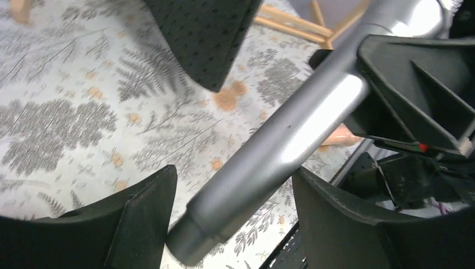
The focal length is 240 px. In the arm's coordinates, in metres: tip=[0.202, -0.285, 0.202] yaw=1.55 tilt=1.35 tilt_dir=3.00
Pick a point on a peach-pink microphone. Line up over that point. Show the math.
Peach-pink microphone: at (339, 136)
Where the gripper would land: (235, 167)
Error right in the image ≈ 0.310 m
Error up in the image ≈ 0.158 m
Image right, in the arm's axes = (cos(yaw), sin(yaw)) = (cos(1.55), sin(1.55)) = (0.021, 1.000)
Image up, in the arm's axes = (-sin(yaw), cos(yaw)) = (-1.000, 0.021)
Move = error right * image right + error up * image up = 0.310 * (0.021, 1.000) + 0.158 * (-1.000, 0.021) = (-0.151, 0.313) m
Goal = tip + move = (0.202, -0.285) + (-0.151, 0.313) = (0.051, 0.028) m
Distance to move = sqrt((-0.151)^2 + 0.313^2) = 0.348 m
Lined up to begin with (within 0.02 m)? 0.348 >= 0.02, so no
